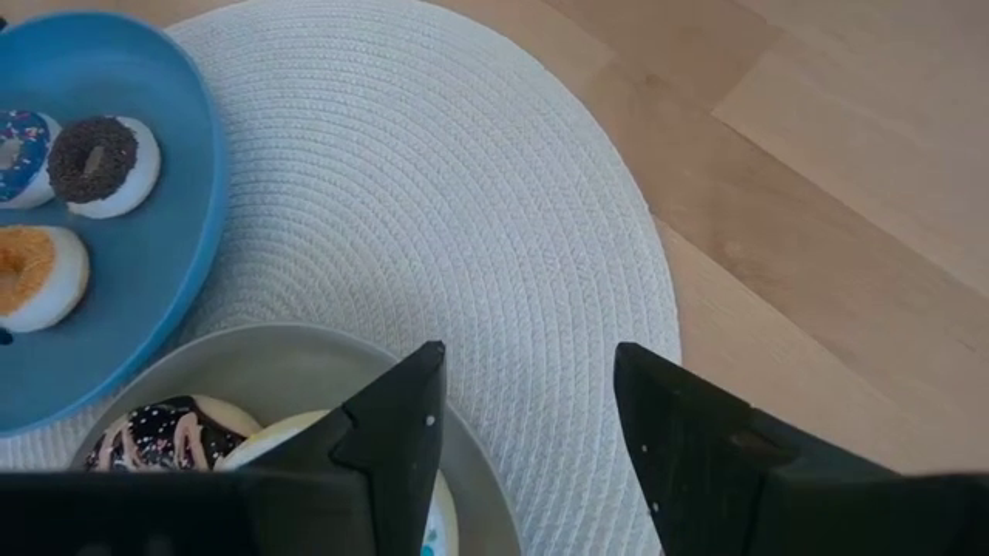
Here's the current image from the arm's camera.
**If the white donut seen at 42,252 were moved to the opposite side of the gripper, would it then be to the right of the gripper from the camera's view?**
yes

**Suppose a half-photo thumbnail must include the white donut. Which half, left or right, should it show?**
left

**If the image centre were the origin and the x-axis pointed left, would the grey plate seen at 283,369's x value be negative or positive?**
positive

